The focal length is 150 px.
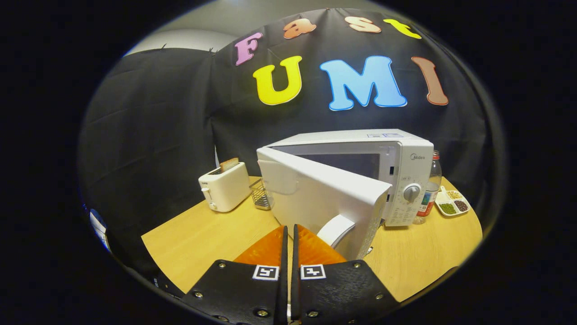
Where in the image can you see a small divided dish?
[453, 202]

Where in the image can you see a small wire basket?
(260,195)

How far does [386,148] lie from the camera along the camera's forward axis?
24.4 centimetres

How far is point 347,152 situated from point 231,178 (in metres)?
0.413

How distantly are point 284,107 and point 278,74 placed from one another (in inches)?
8.99

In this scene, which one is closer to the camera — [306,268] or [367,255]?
[306,268]

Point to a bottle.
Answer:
(430, 189)

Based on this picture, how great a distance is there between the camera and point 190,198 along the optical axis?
30.95 inches

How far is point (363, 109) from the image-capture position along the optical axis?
1.728 ft

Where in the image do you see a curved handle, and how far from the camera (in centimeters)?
(336, 229), 12.2 centimeters

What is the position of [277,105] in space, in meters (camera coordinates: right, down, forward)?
(-0.082, -0.376, 0.704)

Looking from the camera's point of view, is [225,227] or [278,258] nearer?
[278,258]

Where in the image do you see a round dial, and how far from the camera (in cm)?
[411, 192], 22.2 cm

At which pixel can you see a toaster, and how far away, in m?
(224, 186), 0.475 m

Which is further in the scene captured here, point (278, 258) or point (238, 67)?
point (238, 67)

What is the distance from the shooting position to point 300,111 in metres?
0.667

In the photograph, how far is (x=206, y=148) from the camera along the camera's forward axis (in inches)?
35.26

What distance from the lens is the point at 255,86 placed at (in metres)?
0.716

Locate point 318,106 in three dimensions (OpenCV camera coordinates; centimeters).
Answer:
(11.7, -32.6, 62.3)

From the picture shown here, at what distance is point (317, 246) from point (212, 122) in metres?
1.100

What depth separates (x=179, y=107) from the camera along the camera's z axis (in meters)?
0.668

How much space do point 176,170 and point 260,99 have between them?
708mm

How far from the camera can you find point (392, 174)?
25.9 centimetres
